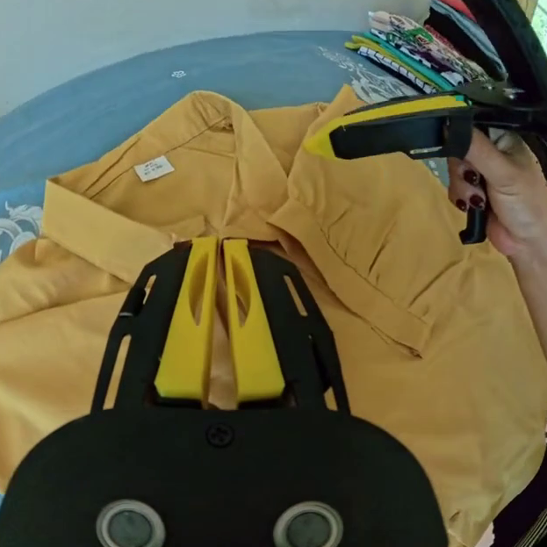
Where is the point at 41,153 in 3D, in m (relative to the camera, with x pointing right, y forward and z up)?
(-0.335, 0.227, 0.175)

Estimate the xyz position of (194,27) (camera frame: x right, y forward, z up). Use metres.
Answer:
(-0.150, 0.370, 0.568)

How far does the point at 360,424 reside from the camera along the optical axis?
5.7 cm

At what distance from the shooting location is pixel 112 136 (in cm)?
26.1

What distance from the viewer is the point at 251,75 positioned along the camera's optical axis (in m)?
0.370

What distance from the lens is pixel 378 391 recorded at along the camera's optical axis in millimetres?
223

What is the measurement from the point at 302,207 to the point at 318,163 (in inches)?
2.70

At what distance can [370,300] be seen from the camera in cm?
25.0

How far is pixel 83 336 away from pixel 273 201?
230 millimetres

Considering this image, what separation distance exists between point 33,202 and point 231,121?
0.286 metres

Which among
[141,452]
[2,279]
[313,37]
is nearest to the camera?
[141,452]

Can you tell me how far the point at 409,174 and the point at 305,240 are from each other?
21.4 cm

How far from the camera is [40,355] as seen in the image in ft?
0.499

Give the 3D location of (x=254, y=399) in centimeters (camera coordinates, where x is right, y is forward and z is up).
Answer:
(-0.4, 6.5, -3.5)

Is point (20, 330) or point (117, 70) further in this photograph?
point (117, 70)

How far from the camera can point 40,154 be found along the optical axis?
226mm

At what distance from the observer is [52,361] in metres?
0.155

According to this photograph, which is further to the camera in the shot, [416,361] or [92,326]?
[416,361]

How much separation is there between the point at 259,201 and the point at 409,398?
26.2 centimetres

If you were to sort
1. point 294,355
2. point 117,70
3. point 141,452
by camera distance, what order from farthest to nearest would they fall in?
point 117,70 > point 294,355 > point 141,452

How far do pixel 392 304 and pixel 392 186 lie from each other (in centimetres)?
15.8

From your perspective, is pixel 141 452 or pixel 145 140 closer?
pixel 141 452

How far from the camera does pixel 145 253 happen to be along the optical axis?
0.641ft
